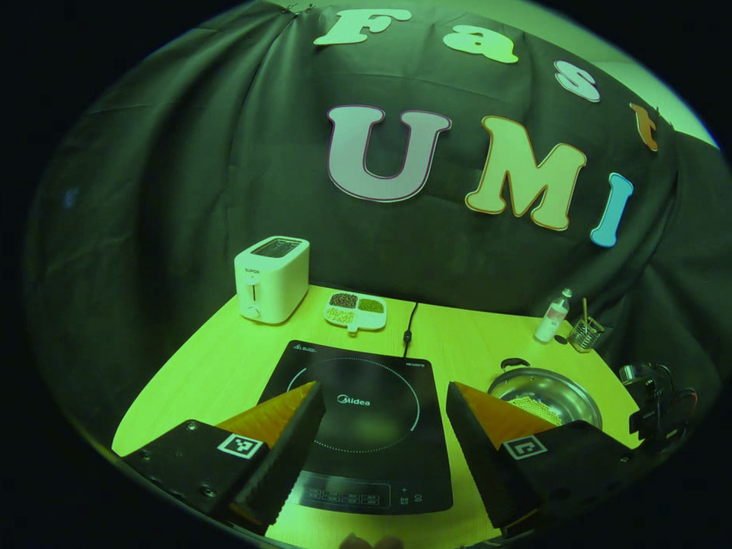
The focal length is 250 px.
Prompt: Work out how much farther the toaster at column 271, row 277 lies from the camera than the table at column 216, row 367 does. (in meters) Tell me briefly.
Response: Approximately 0.102 m.

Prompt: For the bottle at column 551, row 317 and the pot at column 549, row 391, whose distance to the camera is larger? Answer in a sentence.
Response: The bottle is farther.

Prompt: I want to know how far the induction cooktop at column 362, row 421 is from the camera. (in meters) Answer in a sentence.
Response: The depth is 0.275 m.

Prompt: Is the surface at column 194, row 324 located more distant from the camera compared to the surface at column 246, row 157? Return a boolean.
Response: true

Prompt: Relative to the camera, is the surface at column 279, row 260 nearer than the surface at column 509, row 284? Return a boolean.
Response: true

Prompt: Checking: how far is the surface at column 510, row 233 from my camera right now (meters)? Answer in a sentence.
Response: The depth is 0.583 m.

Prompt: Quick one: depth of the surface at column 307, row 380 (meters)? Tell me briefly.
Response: 0.333 m.

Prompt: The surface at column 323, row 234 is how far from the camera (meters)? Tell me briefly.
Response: Roughly 0.660 m from the viewpoint.

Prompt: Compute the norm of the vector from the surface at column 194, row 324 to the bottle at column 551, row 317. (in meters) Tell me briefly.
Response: 1.119 m or so.

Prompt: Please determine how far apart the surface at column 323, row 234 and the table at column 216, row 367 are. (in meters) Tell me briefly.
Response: Somewhere around 0.459 m.

